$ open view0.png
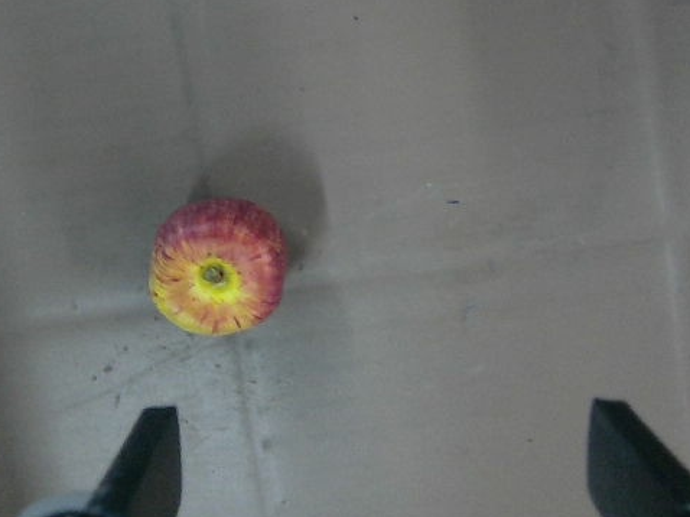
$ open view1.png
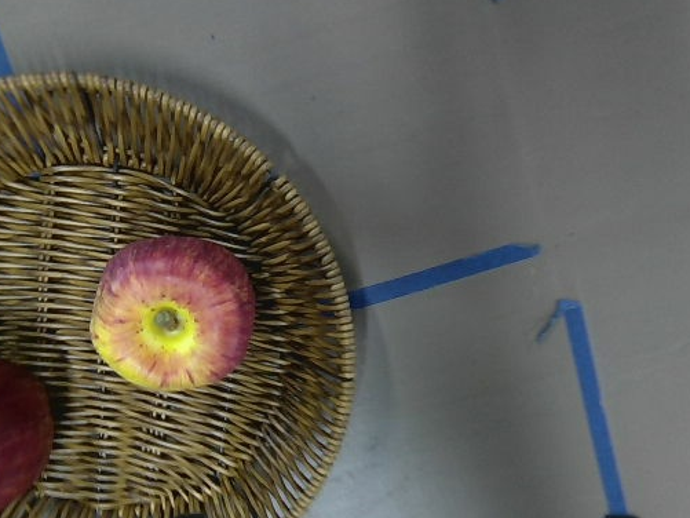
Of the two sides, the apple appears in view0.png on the left.
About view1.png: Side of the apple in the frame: left.
